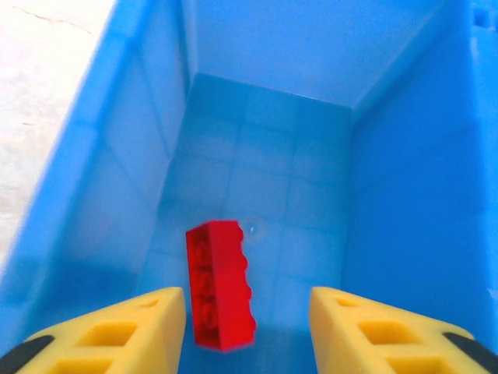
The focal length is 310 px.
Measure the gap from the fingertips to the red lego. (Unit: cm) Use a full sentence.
The gap from the gripper tips to the red lego is around 5.2 centimeters.

